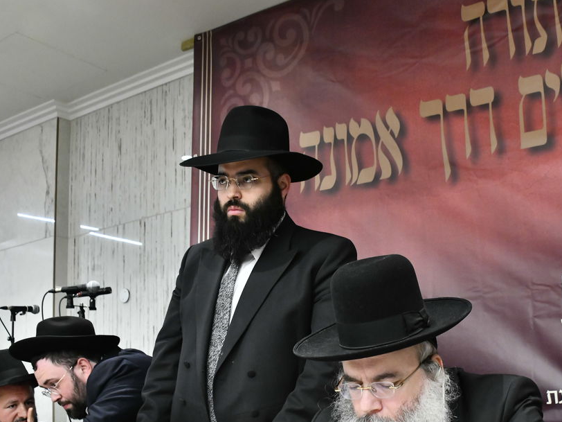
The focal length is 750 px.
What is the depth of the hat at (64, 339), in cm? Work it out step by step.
Opposite edges: (9, 350), (119, 338)
True span ≈ 37.0 cm
Apparent span = √((119 − 9)² + (350 − 338)²) = 111 px
Depth = focal length × true span ÷ apparent span = 750 × 37.0 ÷ 111 = 250.0 cm
